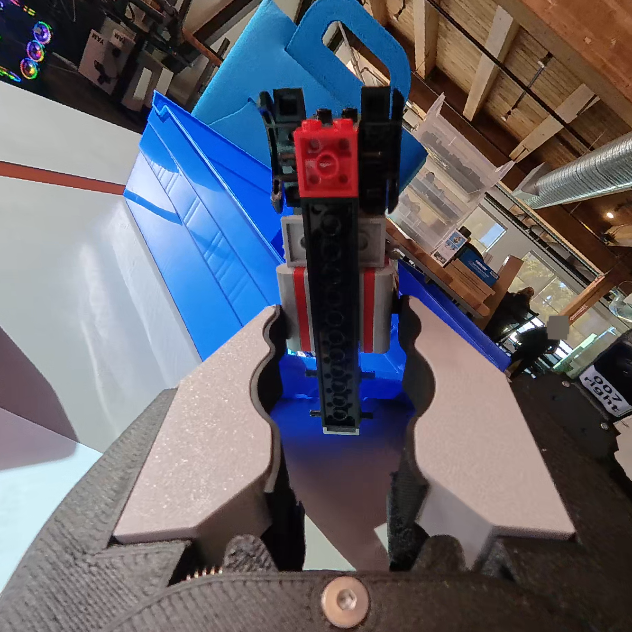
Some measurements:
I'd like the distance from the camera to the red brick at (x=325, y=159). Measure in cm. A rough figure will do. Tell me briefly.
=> The camera is 10 centimetres from the red brick at (x=325, y=159).
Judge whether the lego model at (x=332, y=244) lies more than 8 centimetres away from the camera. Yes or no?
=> yes
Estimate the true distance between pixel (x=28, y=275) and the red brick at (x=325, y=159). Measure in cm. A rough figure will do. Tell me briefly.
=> ~22 centimetres
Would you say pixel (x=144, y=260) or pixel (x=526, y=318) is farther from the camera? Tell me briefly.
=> My answer is pixel (x=526, y=318).
